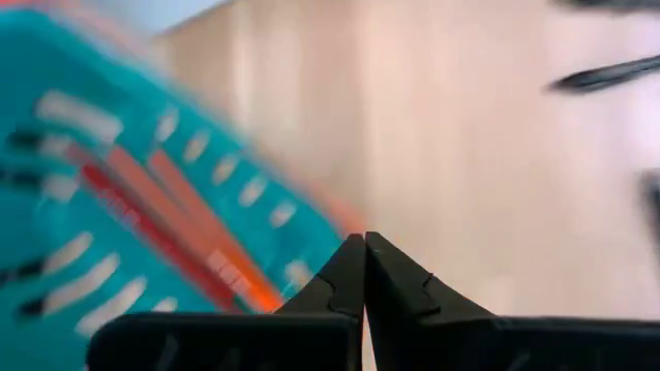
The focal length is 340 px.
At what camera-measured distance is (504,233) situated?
0.23m

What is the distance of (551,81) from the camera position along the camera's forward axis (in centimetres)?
23.8

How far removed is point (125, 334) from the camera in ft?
0.11

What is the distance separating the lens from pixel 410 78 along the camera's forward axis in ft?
0.79

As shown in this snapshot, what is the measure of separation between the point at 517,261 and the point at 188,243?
0.23 metres

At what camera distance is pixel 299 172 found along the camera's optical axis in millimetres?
239

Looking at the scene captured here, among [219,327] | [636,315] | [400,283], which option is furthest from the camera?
[636,315]

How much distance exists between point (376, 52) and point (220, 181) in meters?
0.14

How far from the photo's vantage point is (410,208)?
0.775ft

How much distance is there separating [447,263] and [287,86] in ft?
0.56

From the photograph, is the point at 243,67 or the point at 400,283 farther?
the point at 243,67

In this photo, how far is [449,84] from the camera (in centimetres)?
24.0

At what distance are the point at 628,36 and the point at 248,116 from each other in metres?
0.28

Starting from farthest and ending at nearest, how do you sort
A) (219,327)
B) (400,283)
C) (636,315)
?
(636,315), (400,283), (219,327)

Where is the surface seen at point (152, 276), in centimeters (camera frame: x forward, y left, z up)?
(23.7, 12.6, -6.5)

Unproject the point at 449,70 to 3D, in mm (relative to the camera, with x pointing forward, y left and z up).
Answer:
(240, -86, 82)

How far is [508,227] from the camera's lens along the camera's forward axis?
23.4 centimetres

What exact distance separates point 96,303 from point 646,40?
0.42m

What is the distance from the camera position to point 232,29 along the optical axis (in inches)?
9.63

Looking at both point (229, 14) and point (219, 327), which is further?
point (229, 14)

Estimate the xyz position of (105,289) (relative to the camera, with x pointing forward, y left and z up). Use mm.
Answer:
(230, 155, -72)

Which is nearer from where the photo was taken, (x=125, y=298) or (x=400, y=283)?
(x=400, y=283)

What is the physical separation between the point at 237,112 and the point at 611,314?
0.30 m
